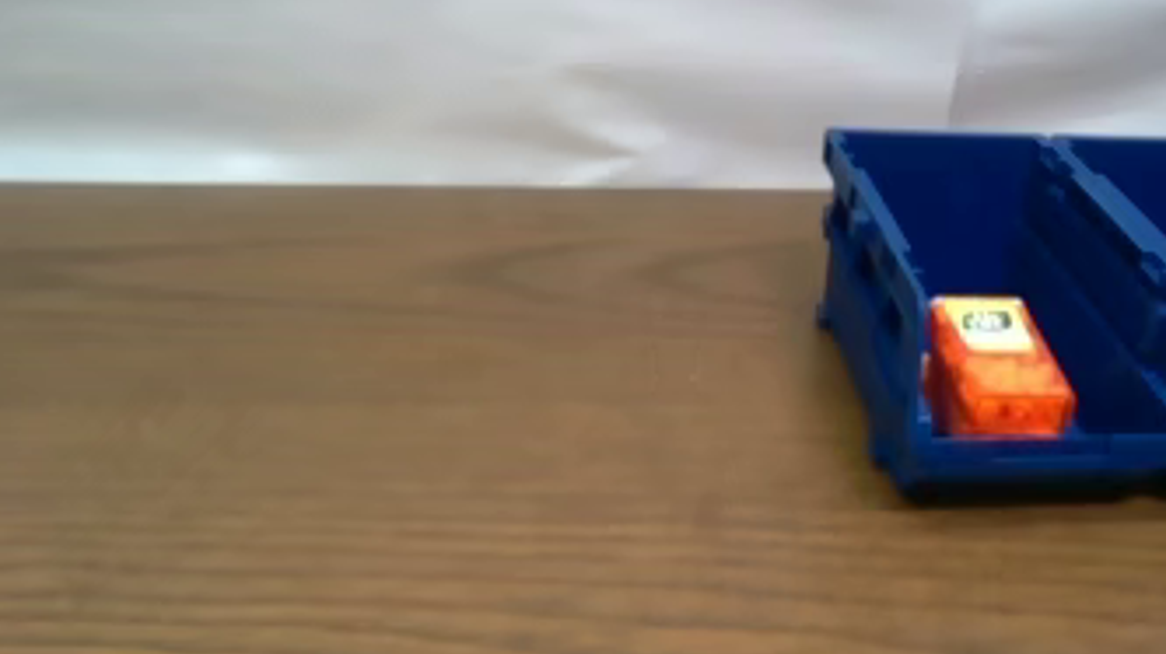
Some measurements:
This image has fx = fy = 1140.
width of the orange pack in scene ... 1.7 in
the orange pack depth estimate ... 15.3 in
